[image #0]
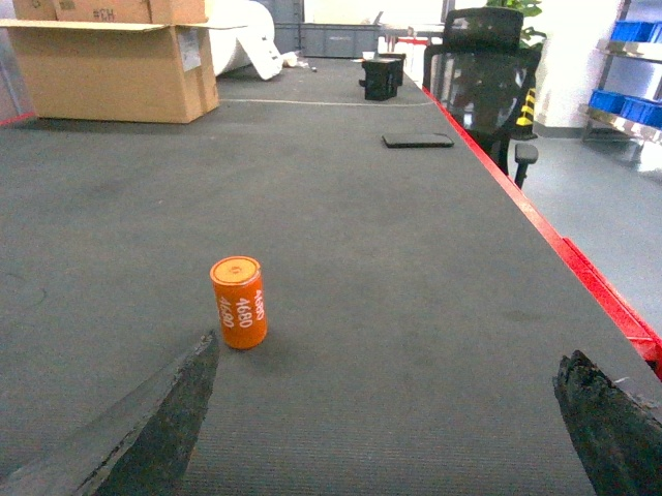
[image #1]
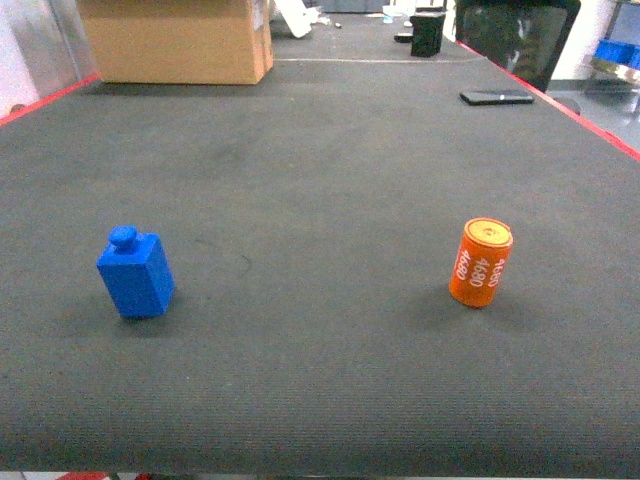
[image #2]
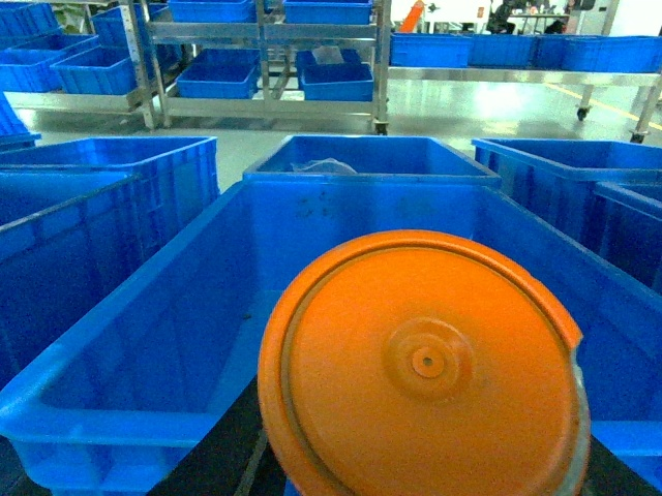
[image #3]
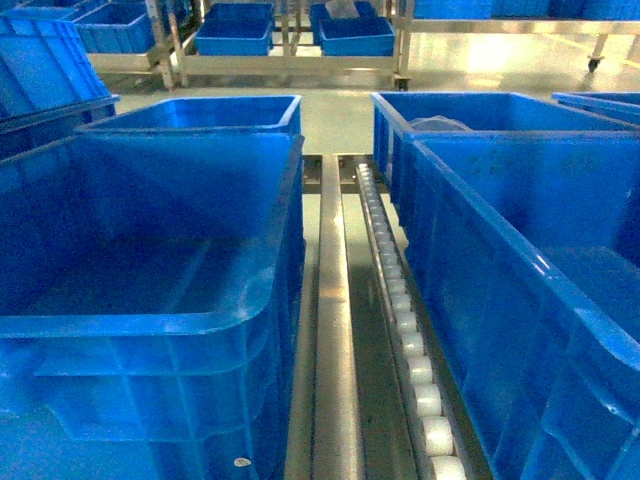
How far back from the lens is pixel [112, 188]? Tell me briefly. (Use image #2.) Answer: It's about 494 millimeters away.
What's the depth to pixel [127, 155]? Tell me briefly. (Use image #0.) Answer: It's 923 millimeters away.
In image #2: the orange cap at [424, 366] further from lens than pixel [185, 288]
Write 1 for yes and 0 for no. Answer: 0
